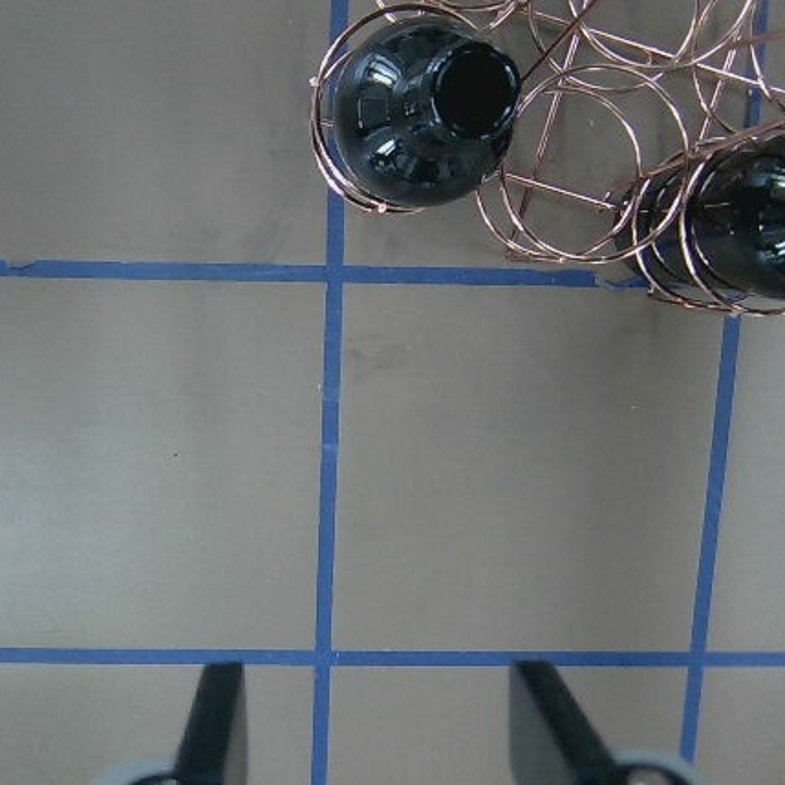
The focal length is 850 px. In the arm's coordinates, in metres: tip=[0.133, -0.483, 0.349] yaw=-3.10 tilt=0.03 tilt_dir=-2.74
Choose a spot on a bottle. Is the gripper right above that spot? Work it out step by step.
Bottle: pixel (425, 97)
Going straight down, the gripper lands at: (320, 432)
Offset right in the image ≈ 0.025 m
Offset up in the image ≈ 0.133 m
Image right, in the arm's axes = (cos(yaw), sin(yaw)) = (cos(-3.10), sin(-3.10)) = (-0.999, -0.042)
Image up, in the arm's axes = (-sin(yaw), cos(yaw)) = (0.042, -0.999)
Move = offset right · image right + offset up · image up = 0.025 · (-0.999, -0.042) + 0.133 · (0.042, -0.999) = (-0.019, -0.134) m
New position = tip + move = (0.133, -0.483) + (-0.019, -0.134) = (0.114, -0.617) m
Distance to move = √((-0.019)² + (-0.134)²) = 0.135 m
Lined up (within 0.02 m)? 0.135 ≥ 0.02, so no
